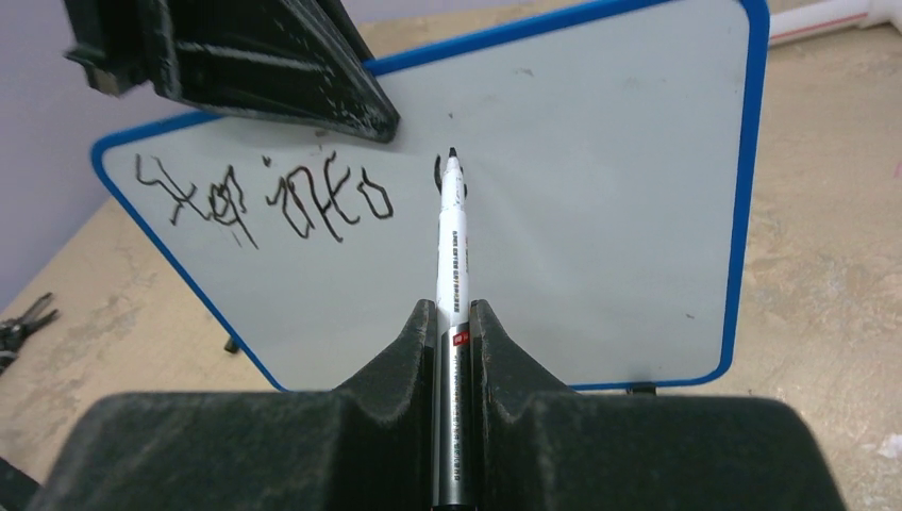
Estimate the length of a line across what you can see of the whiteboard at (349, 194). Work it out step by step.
Real span ≈ 30.1 cm
Opposite edges: (114, 194), (750, 194)
Span in pixels = 750 - 114 = 636 px
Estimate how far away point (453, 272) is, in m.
0.147
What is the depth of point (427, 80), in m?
0.175
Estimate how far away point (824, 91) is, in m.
0.383
